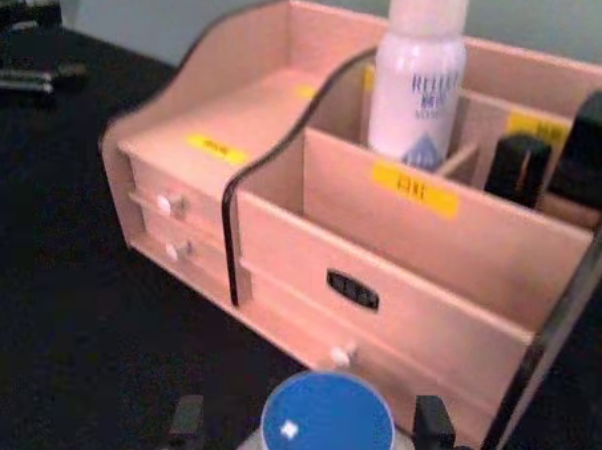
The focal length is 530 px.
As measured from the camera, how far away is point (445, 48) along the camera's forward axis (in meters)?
0.249

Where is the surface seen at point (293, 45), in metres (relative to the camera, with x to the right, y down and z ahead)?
(-0.007, -0.144, 0.428)

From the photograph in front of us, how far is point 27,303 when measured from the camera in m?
0.336

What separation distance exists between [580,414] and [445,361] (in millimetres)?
98

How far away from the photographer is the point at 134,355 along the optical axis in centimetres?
30.3

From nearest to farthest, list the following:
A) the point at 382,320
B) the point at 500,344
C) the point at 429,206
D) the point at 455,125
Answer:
the point at 500,344
the point at 382,320
the point at 429,206
the point at 455,125

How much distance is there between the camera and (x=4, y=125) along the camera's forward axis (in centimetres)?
53.7

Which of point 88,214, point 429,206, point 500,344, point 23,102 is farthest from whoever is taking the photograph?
point 88,214

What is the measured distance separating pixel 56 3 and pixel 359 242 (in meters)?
0.287

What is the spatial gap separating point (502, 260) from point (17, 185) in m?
0.397

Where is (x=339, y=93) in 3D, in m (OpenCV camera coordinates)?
(0.023, -0.079, 0.318)

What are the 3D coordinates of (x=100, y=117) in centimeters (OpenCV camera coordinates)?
(-21.4, -11.5, 55.6)

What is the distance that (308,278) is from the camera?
0.269m

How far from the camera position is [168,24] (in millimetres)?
658

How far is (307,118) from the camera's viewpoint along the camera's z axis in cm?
30.4

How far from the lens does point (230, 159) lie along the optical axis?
31.9 centimetres

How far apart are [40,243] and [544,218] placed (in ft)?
1.111

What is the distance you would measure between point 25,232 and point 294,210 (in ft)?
0.716

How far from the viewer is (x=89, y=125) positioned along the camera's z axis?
1.775 ft

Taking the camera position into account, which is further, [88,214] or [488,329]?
[88,214]

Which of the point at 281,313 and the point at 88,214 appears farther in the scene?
the point at 88,214

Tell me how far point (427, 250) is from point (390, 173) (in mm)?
47

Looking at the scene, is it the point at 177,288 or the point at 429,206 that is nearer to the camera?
the point at 429,206
